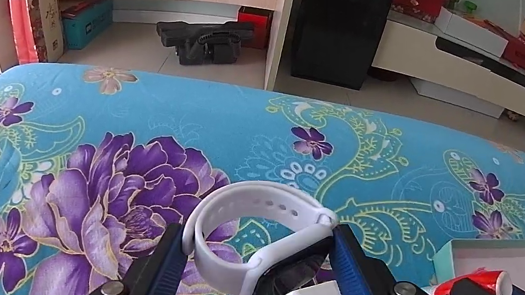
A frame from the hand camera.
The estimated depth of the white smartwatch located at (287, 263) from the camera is 0.10 metres.
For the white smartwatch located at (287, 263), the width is 0.05 metres.
